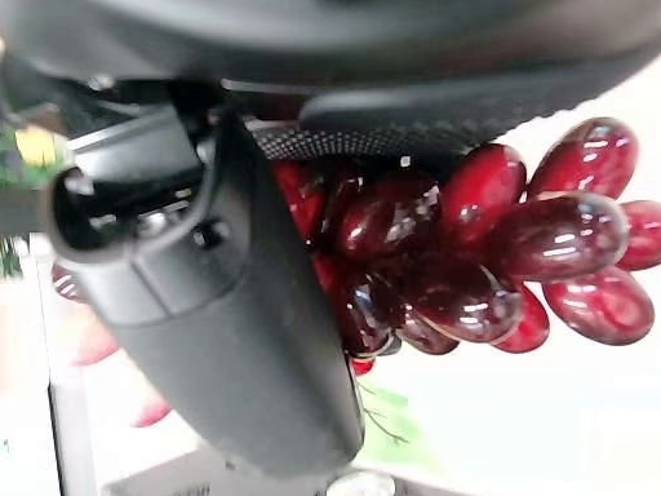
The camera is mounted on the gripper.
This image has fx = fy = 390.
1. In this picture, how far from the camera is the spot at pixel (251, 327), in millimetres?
Approximately 60 millimetres
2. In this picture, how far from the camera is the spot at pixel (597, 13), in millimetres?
Approximately 48 millimetres
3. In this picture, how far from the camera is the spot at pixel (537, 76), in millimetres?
Approximately 55 millimetres
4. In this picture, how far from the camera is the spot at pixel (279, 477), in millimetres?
Approximately 83 millimetres
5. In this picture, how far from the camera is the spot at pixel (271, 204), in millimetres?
Approximately 63 millimetres
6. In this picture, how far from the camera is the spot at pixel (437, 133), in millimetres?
Approximately 77 millimetres
